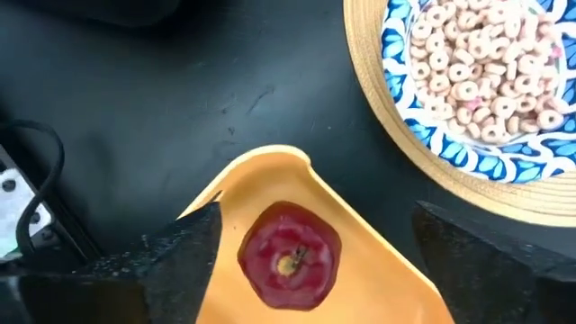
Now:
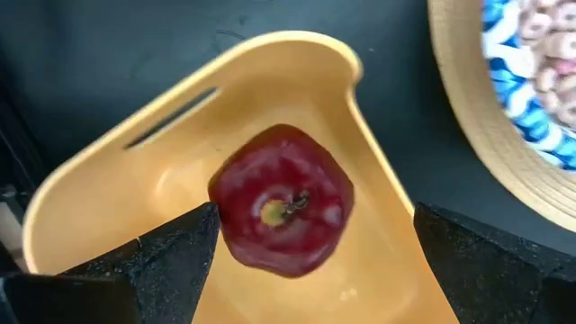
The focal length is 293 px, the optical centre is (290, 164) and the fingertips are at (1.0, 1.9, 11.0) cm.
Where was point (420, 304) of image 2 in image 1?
[428, 320]
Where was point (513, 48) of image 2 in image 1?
[417, 108]
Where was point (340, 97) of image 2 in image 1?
[309, 175]
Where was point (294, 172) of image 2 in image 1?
[293, 235]
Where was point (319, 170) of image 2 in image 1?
[308, 229]
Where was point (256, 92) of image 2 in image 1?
[250, 180]
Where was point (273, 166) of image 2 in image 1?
[278, 234]
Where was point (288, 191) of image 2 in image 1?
[292, 248]
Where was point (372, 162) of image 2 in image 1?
[349, 215]
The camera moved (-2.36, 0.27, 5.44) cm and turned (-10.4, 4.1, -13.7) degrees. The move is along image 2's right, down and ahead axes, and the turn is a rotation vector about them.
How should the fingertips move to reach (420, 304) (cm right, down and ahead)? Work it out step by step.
Same point in image 1: (428, 320)
Lens distortion: small
Without the rotation = (428, 320) rotated by (10.4, -4.1, 13.7) degrees = (363, 277)
Parallax in x = 363 - 420 = -57 px
Pixels from centre = 363 - 290 = 73 px
Depth = (focal length * move right - pixels from centre * move ahead) / parallax = (293 * (-2.36) - 73 * 5.44) / (-57) = (-691.48 - 397.12) / (-57) = -1088.6 / (-57) = 19.1 cm
Right of the camera ~ 8.6 cm
Down from the camera ~ 9.3 cm
From the fingertips = (right, down, depth) - fingertips = (8.6, 9.3, 19.1) - (1.0, 1.9, 11.0) = (7.6, 7.4, 8.1) cm
Between the fingers? no
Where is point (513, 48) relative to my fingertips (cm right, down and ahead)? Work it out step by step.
Same point in image 1: (417, 108)
Lens distortion: small
Without the rotation = (417, 108) rotated by (10.4, -4.1, 13.7) degrees = (414, 84)
Parallax in x = 414 - 513 = -99 px
Pixels from centre = 414 - 290 = 124 px
Depth = (focal length * move right - pixels from centre * move ahead) / parallax = (293 * (-2.36) - 124 * 5.44) / (-99) = (-691.48 - 674.56) / (-99) = -1366.04 / (-99) = 13.8 cm
Right of the camera ~ 10.7 cm
Down from the camera ~ -5.6 cm
From the fingertips = (right, down, depth) - fingertips = (10.7, -5.6, 13.8) - (1.0, 1.9, 11.0) = (9.7, -7.5, 2.8) cm
Between the fingers? no
